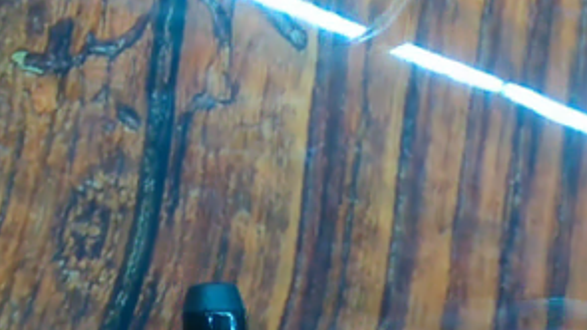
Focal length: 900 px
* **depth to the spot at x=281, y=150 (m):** 0.330
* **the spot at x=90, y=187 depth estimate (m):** 0.306
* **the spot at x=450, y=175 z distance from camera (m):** 0.347
